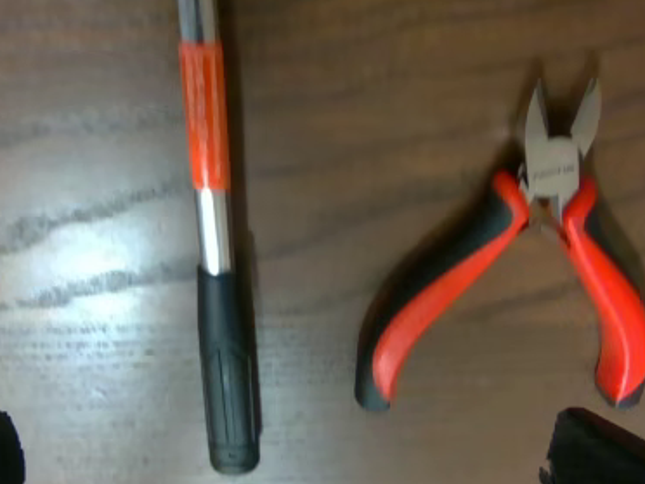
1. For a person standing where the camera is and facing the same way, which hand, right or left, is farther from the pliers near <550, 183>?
left
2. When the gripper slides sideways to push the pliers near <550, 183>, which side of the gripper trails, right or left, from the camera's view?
left
